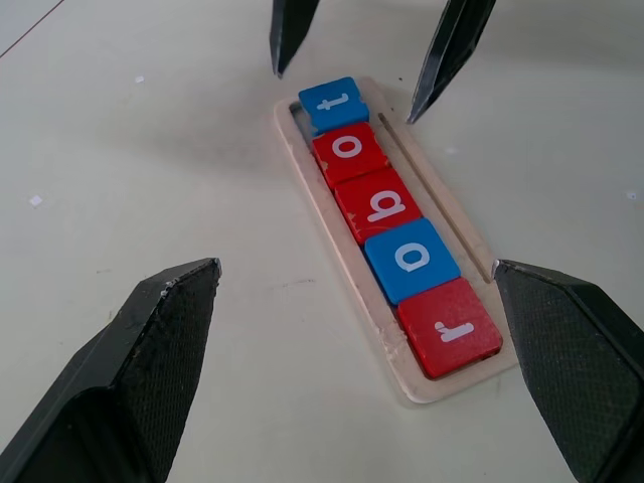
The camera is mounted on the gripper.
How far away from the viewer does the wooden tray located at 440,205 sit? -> ~7 in
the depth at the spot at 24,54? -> ~10 in
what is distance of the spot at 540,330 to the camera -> ~3 in
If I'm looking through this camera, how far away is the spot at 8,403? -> ~6 in
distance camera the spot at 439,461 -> ~5 in
